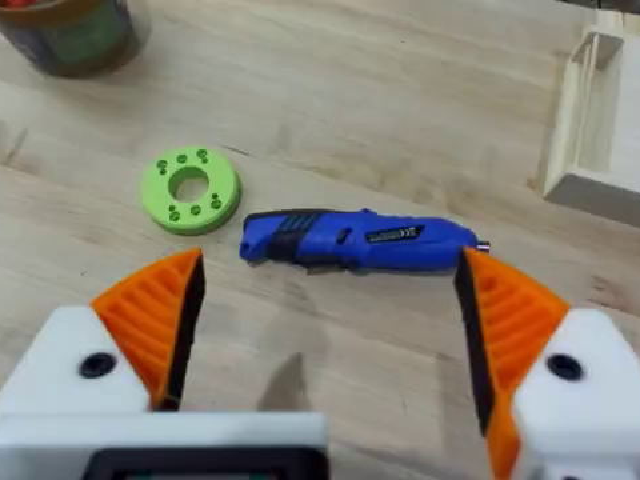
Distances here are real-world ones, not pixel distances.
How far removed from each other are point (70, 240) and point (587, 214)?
0.49m

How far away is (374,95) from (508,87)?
0.15 metres

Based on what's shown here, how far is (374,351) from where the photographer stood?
417 mm

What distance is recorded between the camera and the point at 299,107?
1.680ft

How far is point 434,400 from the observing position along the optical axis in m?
0.40

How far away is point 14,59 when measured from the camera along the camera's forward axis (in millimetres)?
533

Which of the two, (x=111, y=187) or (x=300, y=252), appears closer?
(x=300, y=252)

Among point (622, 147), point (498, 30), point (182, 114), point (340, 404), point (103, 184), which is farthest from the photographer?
point (498, 30)

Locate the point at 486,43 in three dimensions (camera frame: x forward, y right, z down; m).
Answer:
(0.549, 0.188, -0.223)

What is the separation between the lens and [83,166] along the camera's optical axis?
0.48m

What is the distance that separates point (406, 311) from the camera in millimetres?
430

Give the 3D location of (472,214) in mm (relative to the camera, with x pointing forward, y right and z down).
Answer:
(467, 146, -25)

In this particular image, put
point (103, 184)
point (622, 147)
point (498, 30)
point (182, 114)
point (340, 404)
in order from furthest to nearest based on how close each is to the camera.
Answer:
point (498, 30) → point (182, 114) → point (103, 184) → point (622, 147) → point (340, 404)

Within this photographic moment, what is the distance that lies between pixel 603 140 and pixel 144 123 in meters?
0.45

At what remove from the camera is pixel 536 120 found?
51.0 cm

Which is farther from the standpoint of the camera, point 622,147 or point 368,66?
point 368,66

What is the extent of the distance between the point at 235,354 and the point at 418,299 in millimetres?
166

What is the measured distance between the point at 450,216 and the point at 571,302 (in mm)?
130

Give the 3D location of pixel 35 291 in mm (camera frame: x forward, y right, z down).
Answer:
(434, -253, 46)

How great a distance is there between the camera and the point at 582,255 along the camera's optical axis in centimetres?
45.3

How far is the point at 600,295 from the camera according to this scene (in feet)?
1.44

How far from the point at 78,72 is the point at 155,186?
0.18 metres
